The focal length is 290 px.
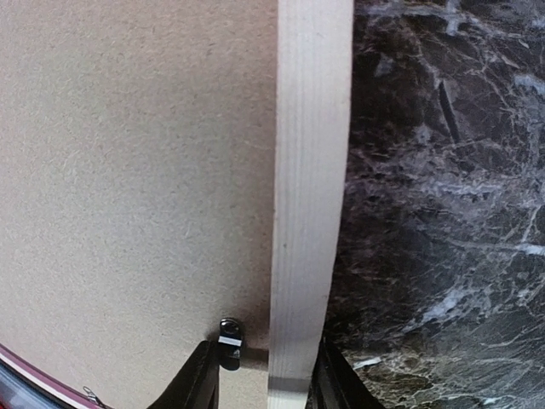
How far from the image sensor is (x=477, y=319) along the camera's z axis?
0.276ft

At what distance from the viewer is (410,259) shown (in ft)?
0.265

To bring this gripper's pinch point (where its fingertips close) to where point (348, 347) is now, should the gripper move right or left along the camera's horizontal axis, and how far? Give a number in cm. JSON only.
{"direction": "right", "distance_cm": 3.1}

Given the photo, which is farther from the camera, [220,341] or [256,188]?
[220,341]

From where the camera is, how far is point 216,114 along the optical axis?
2.78 inches

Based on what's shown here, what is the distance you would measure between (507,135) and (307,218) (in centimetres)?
6.4

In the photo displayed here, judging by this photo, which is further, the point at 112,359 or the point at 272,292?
the point at 112,359

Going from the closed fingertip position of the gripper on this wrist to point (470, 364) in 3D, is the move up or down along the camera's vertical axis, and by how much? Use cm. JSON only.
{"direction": "down", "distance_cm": 1.8}

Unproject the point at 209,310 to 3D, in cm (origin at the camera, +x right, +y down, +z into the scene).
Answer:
(-1.9, 3.6, 9.3)

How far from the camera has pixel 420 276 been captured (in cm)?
8.2

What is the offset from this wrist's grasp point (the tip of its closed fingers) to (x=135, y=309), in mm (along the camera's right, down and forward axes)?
(-50, -12, 6)

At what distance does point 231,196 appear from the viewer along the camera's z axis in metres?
0.078

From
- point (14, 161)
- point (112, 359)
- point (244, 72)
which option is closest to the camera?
point (244, 72)

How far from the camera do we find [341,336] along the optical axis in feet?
0.317

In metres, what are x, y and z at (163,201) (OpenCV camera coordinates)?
(-0.030, -0.001, 0.081)

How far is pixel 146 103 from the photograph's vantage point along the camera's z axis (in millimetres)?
72

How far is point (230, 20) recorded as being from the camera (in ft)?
0.200

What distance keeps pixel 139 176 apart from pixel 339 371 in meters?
0.080

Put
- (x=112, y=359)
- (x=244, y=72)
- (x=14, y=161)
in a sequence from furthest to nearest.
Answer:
(x=112, y=359), (x=14, y=161), (x=244, y=72)

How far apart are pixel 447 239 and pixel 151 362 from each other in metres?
0.127

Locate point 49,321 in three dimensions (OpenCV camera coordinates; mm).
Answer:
(-115, 63, 118)

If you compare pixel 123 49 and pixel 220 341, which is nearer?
pixel 123 49

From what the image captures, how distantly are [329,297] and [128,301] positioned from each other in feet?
0.242

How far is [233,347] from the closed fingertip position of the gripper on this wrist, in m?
0.012

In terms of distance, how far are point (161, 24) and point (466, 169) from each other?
9.2cm

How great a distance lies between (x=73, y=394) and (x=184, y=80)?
219mm

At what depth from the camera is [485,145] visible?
64mm
